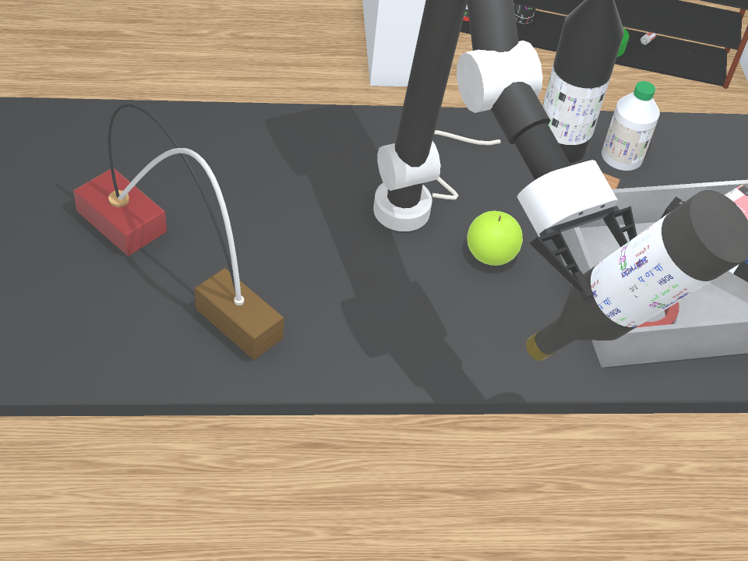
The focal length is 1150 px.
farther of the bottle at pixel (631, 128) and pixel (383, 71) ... pixel (383, 71)
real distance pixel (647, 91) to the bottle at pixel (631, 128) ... 0.2 ft
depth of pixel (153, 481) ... 7.9 ft
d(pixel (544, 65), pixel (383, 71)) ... 1.7 ft
